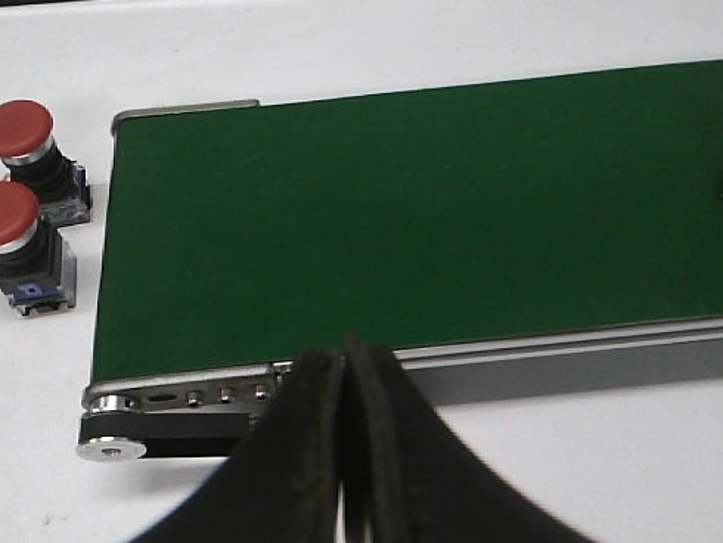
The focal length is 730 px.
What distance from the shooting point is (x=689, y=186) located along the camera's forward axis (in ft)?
1.162

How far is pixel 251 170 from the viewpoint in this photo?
0.362m

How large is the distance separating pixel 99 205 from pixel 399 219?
7.81 inches

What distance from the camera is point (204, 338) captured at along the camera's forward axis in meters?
0.315

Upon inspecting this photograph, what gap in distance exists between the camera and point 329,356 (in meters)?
0.107

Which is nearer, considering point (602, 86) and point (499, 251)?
point (499, 251)

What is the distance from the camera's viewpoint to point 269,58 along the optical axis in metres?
0.499

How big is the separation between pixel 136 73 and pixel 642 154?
1.080ft

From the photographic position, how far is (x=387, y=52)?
501mm

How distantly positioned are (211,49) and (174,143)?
16.0 cm

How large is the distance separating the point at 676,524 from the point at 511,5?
1.175 ft

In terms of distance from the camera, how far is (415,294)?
326 millimetres

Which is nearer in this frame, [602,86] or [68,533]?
[68,533]

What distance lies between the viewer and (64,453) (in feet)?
1.183

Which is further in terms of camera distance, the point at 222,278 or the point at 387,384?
the point at 222,278

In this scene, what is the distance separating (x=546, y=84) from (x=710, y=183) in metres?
0.095

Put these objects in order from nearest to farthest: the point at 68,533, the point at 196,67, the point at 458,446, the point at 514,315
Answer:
the point at 458,446 → the point at 514,315 → the point at 68,533 → the point at 196,67

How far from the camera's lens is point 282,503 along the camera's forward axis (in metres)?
0.069

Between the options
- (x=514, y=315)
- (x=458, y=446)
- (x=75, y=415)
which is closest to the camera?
(x=458, y=446)

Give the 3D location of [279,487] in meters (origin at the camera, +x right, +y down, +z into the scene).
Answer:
(-0.008, 0.021, 0.072)

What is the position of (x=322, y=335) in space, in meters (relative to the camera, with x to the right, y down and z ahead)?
(-0.017, 0.028, 0.316)

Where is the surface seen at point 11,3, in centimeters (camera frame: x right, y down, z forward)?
(-26.0, -19.9, 52.7)

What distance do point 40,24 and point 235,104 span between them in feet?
0.753
